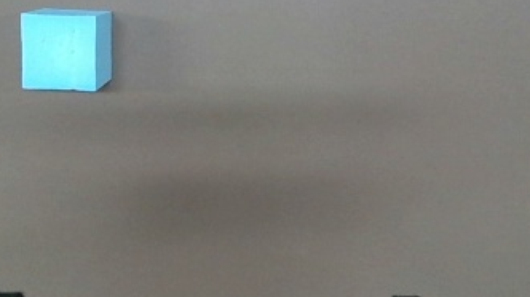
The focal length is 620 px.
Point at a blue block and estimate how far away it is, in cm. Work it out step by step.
Pixel: (64, 43)
Endpoints: (66, 10), (66, 90)
Apparent size = 90 − 10 = 80 px
Actual size ≈ 6.4 cm
Depth = focal length × actual size / apparent size = 620 × 6.4 / 80 = 49.6 cm
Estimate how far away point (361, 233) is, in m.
0.584
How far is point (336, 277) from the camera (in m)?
0.592
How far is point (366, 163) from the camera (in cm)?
57.1
